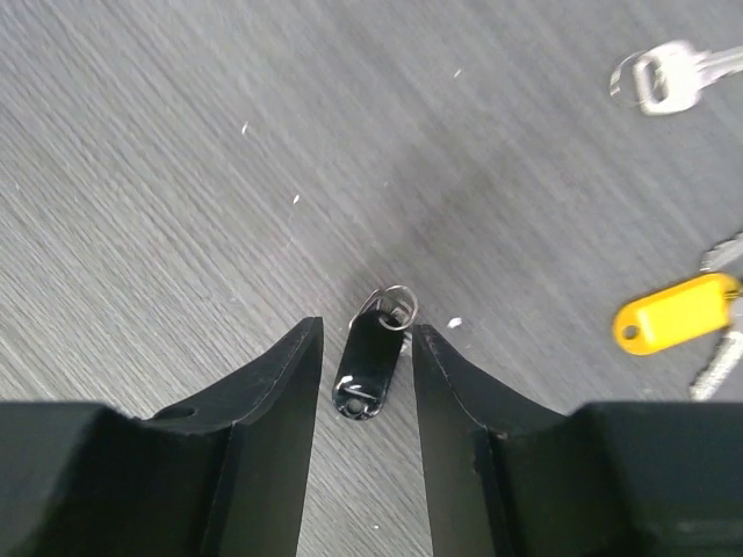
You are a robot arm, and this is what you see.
(1) To hold on to the silver key @ 669,89 for as long as possible while panning, which way should the camera go, left or right?
Solution: right
(2) To get the yellow-tagged key @ 687,310 out of the picture by the shortest sideways route, do I slide it right or left?
Solution: right
